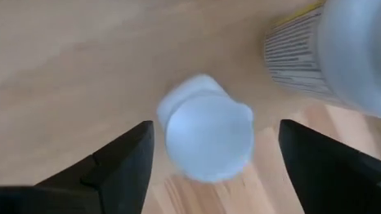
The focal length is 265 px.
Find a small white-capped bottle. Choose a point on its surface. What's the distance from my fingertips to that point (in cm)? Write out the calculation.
Where the fingertips would meet: at (221, 130), depth ≈ 10.9 cm
Small white-capped bottle: at (207, 134), depth ≈ 11.2 cm
Forward = object depth - fingertip depth = 11.2 - 10.9 = 0.3 cm
Right of the fingertips ≈ -0.6 cm
Down from the fingertips ≈ 0.2 cm
Distance = √(forward² + right² + down²) = √(0.3² + (-0.6)² + 0.2²) = 0.7 cm
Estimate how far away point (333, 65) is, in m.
0.104
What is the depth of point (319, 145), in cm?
8.1
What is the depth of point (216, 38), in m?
0.191
